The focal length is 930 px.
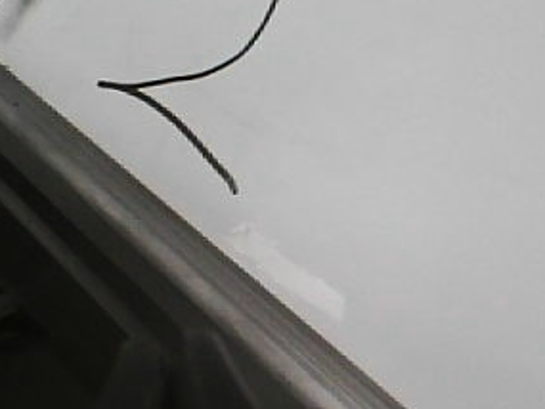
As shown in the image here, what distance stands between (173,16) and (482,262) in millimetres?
167

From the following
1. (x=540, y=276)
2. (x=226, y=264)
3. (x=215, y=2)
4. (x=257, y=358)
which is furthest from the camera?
(x=215, y=2)

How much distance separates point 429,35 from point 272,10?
0.065 meters

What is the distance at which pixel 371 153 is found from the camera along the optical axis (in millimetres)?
312

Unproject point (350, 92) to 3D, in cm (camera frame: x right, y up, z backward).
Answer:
(2.7, 3.8, -32.3)

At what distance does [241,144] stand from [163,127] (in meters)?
0.039

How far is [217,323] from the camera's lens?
0.313m

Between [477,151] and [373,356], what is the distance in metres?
0.070

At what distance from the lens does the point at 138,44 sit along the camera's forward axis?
382 millimetres

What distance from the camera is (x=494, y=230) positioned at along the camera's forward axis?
0.284 metres

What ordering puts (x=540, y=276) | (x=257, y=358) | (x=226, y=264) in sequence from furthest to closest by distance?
(x=226, y=264) → (x=257, y=358) → (x=540, y=276)

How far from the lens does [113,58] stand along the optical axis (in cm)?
38.7

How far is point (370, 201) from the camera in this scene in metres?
0.307

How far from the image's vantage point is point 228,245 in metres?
0.329

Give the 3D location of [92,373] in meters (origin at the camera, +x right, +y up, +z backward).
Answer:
(-0.104, -0.098, -0.541)

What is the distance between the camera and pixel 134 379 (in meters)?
0.100

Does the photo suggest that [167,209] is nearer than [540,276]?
No

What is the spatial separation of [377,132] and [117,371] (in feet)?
0.727

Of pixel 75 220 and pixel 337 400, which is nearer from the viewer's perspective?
pixel 337 400

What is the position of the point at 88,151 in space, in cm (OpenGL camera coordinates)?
(-7.5, 2.1, -37.6)

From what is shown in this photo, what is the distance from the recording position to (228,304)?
1.031ft

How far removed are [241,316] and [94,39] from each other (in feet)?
0.503

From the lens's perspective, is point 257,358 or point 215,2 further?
point 215,2
